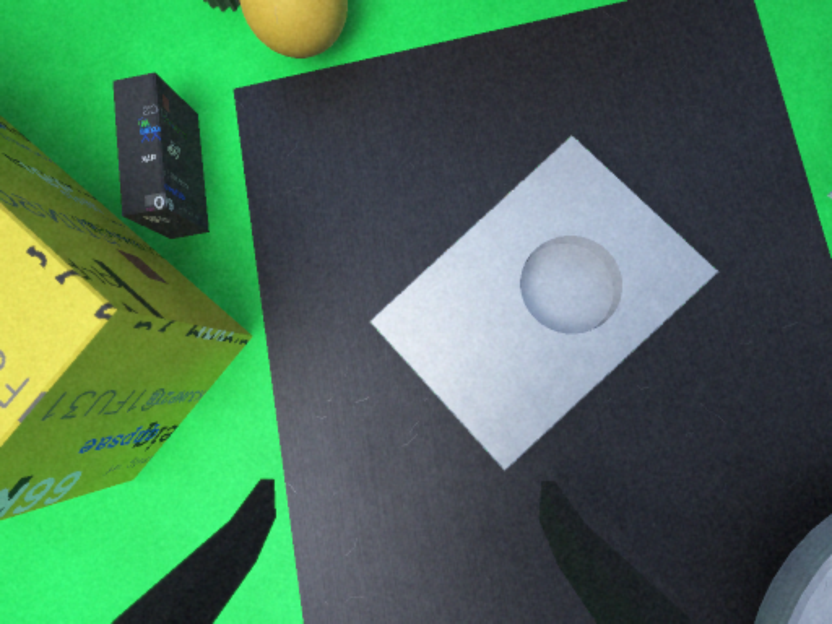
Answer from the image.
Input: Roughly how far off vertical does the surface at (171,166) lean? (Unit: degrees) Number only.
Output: 1
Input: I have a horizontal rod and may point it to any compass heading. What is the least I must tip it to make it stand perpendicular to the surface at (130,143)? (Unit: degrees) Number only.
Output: 90
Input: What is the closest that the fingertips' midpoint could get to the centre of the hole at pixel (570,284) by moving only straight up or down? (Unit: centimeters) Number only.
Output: 8.5
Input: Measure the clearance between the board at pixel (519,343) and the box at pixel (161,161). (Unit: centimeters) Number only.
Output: 7.7
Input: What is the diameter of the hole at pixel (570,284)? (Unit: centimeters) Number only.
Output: 3.5
